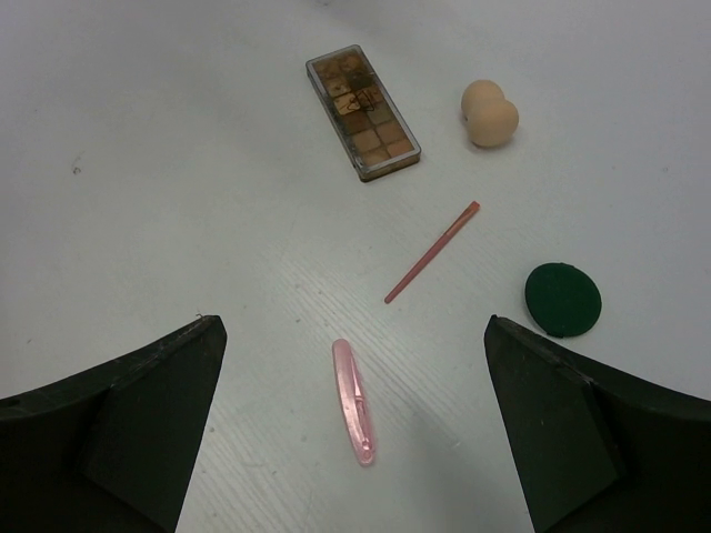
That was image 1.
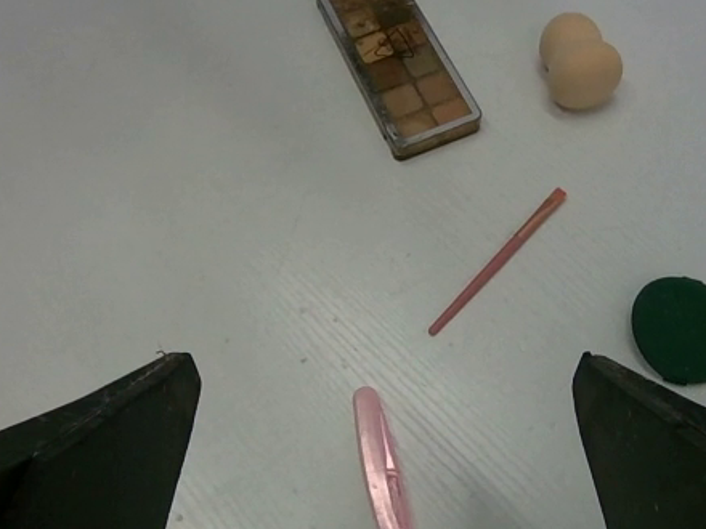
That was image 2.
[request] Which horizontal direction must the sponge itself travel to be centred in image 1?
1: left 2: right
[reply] 1: left
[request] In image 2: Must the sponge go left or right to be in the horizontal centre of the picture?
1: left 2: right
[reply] 1: left
